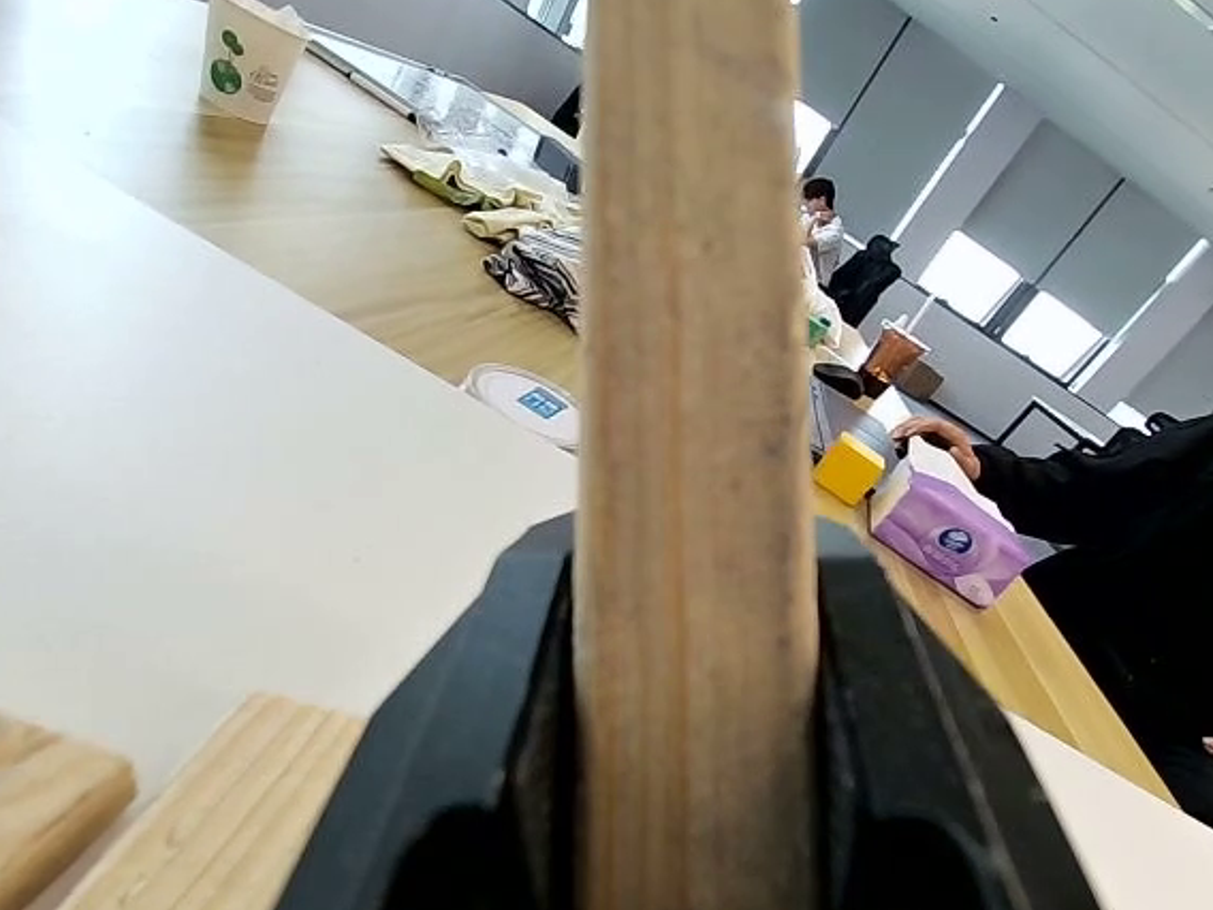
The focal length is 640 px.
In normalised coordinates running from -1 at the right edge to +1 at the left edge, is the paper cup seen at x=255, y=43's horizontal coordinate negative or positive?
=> Positive
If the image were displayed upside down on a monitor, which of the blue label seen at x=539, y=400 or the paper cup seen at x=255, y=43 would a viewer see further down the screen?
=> The paper cup
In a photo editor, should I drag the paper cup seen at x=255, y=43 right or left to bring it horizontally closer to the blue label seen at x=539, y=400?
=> Right
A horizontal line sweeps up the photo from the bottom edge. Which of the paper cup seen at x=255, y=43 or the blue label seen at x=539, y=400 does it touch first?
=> The blue label
